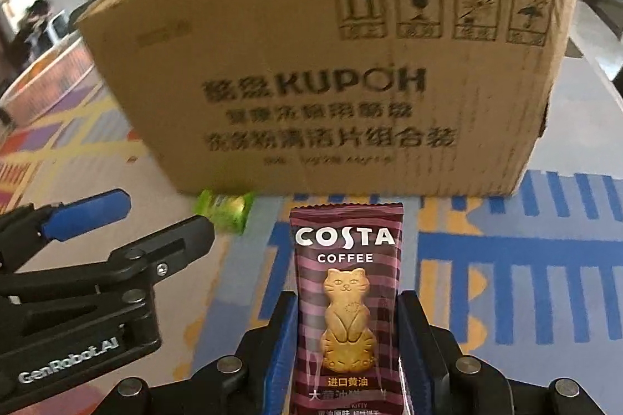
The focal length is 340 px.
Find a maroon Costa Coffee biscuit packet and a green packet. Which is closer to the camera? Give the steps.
Maroon Costa Coffee biscuit packet: at (350, 388), depth ~ 10.5 cm
Green packet: at (226, 210), depth ~ 20.2 cm
Compare the depths: 10.5 < 20.2
Closer to the camera: maroon Costa Coffee biscuit packet
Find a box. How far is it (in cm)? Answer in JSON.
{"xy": [387, 50], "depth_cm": 12.3}
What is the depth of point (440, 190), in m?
0.195
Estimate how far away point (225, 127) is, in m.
0.168
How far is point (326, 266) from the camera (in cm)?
12.4
